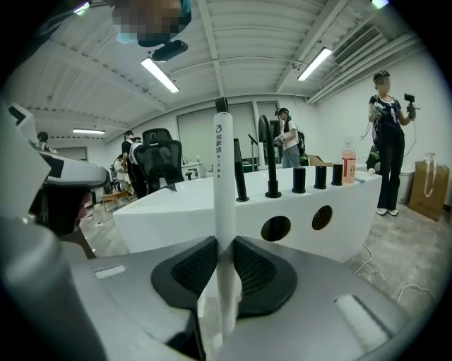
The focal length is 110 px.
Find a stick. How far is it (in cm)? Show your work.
Pixel: (223, 184)
Endpoints: (214, 218), (235, 218)
Apparent size = 235 - 214 = 21 px
True size ≈ 2.0 cm
Depth = focal length × true size / apparent size = 110 × 2.0 / 21 = 10.5 cm
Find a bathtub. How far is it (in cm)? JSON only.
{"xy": [303, 211], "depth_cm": 29.7}
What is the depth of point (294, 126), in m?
1.535
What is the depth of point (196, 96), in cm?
268.5
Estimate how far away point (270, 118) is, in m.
3.030
